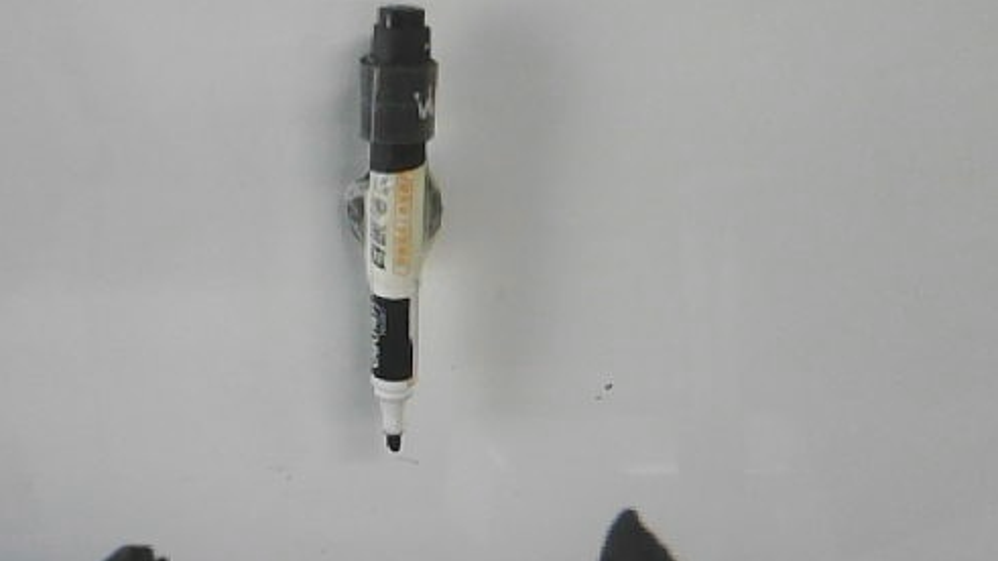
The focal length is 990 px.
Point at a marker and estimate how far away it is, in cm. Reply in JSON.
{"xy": [397, 72], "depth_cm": 26.1}
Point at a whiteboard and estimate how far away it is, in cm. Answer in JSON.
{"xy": [53, 299], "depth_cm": 32.3}
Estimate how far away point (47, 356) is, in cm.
33.3
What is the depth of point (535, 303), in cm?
33.0
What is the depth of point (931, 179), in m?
0.312
